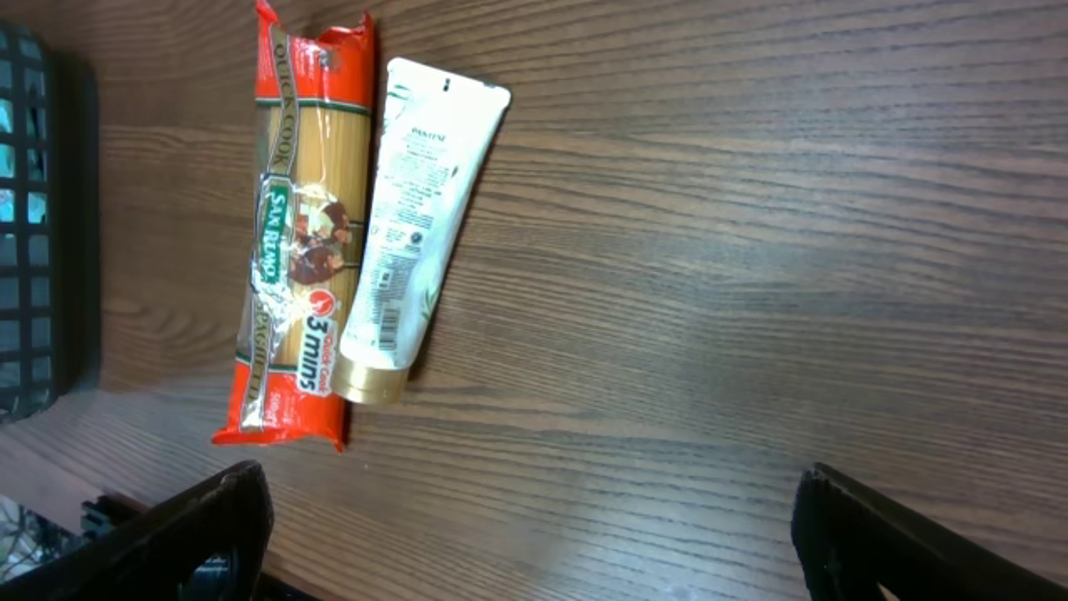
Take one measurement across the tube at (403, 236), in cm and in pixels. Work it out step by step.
Real span: about 21.4 cm
Edge pixels: (355, 401), (451, 74)
Span in pixels = sqrt((451 - 355)^2 + (401 - 74)^2) = 341 px
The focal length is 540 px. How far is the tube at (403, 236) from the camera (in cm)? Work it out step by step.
Depth = focal length * real span / span in pixels = 540 * 21.4 / 341 = 33.9 cm
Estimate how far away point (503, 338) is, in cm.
34.9
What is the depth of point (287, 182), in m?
0.36
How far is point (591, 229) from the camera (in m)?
0.32
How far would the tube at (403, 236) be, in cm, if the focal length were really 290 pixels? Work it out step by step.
Depth = focal length * real span / span in pixels = 290 * 21.4 / 341 = 18.2 cm
